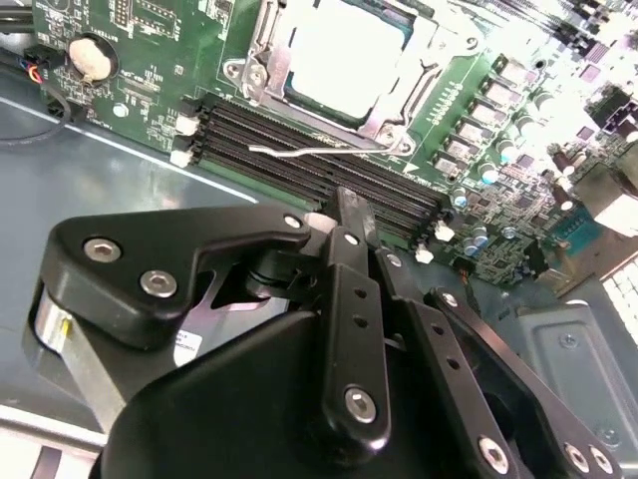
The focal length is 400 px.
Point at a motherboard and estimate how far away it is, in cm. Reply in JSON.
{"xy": [464, 114], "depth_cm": 19.1}
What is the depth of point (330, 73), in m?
0.179
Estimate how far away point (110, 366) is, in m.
0.067
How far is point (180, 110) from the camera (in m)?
0.189
